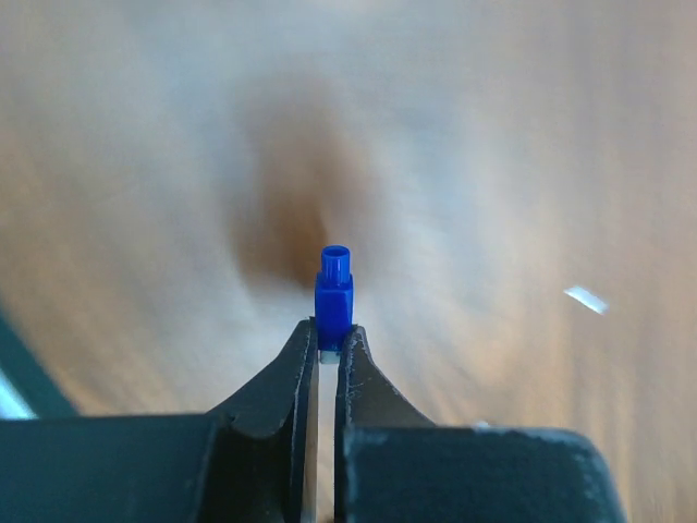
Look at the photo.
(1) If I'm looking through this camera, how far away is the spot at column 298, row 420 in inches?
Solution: 2.8 inches
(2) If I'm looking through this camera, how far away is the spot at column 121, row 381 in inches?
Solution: 6.9 inches
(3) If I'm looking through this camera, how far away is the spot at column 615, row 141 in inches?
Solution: 6.3 inches
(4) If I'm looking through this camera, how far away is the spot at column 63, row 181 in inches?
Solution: 5.7 inches
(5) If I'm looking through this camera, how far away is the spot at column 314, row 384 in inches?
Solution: 3.7 inches
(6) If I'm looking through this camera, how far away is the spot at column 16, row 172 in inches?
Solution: 5.6 inches
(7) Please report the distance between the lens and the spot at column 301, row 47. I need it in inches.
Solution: 5.4 inches
